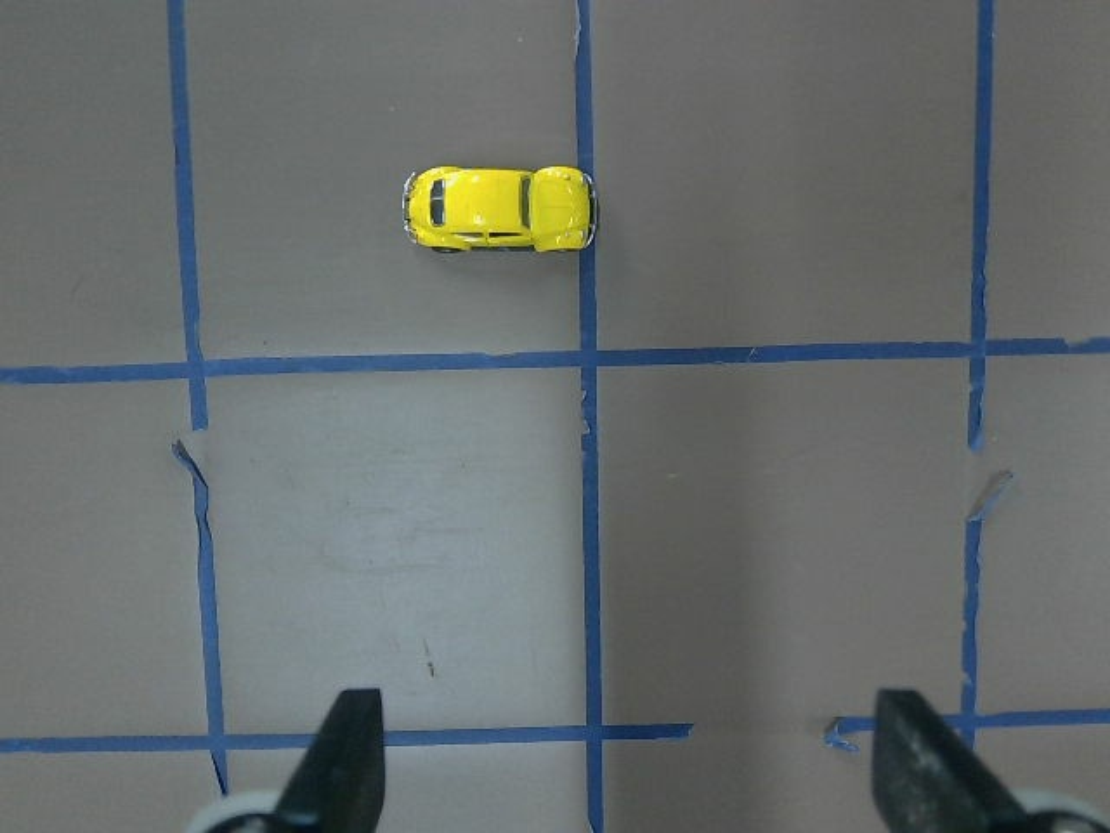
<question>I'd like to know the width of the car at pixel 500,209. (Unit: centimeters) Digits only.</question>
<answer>4.3</answer>
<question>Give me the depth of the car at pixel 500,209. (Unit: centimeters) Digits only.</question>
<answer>44.9</answer>
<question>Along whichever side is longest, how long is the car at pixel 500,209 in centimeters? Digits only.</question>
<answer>11.1</answer>
